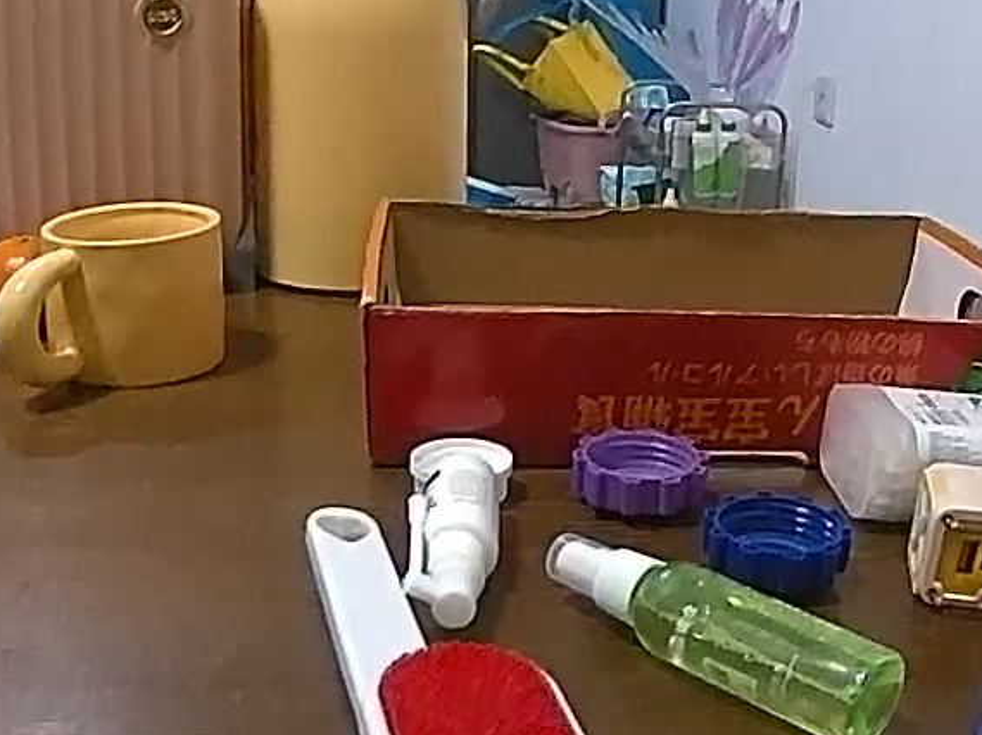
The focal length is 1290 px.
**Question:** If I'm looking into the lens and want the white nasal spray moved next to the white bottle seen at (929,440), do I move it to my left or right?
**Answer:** Left.

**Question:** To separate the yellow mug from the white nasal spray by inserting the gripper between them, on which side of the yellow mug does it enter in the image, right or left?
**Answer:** Right.

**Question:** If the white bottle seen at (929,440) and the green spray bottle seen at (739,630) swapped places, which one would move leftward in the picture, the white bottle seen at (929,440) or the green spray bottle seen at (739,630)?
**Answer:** The white bottle.

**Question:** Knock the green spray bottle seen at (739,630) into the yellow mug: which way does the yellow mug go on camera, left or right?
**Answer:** Left.

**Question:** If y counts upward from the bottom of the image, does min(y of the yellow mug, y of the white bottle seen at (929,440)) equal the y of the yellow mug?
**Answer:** No.

